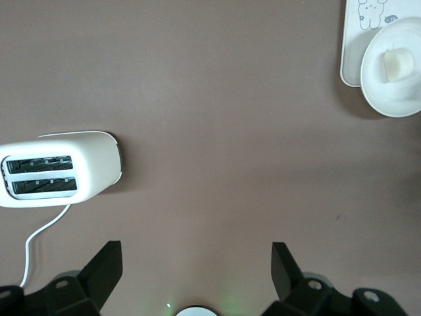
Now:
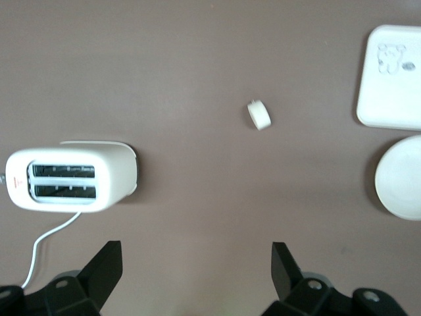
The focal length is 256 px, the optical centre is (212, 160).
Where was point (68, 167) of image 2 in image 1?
[46, 160]
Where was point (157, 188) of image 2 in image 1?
[143, 174]
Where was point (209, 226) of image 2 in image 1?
[200, 207]
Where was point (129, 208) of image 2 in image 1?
[118, 197]
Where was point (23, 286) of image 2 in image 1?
[21, 286]
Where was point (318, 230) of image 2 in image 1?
[311, 200]
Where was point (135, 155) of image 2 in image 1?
[117, 142]
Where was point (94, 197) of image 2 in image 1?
[75, 188]
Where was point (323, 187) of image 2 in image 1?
[313, 155]
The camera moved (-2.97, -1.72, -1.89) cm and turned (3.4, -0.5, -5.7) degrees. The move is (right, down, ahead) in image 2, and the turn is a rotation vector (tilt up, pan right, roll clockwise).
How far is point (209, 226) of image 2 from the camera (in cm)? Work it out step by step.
Match in image 1: (200, 207)
Lens distortion: small
With the camera's turn undone = (200, 207) rotated by (-3.4, 0.5, 5.7) degrees = (197, 222)
Shift in x = 197 - 209 = -12 px
Pixels from centre = 197 - 212 = -15 px
Depth = (focal length * move right - pixels from centre * move ahead) / shift = (256 * (-2.97) - (-15) * (-1.89)) / (-12) = (-760.32 - 28.35) / (-12) = -788.67 / (-12) = 65.7 cm
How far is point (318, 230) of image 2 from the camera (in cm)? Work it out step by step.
Match in image 1: (311, 200)
Lens distortion: small
With the camera's turn undone = (311, 200) rotated by (-3.4, 0.5, 5.7) degrees = (310, 226)
Shift in x = 310 - 318 = -8 px, too small to triangulate
Depth: about 64.9 cm
